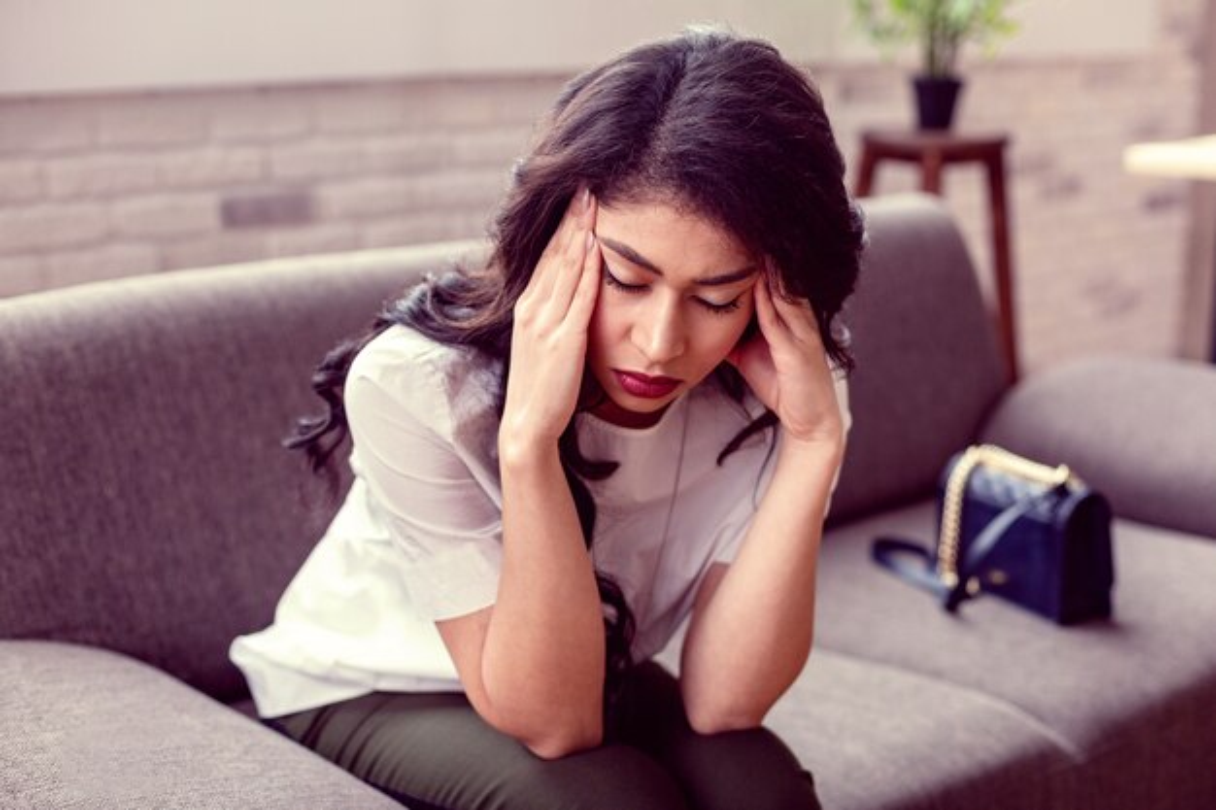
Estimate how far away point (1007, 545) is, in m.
1.987
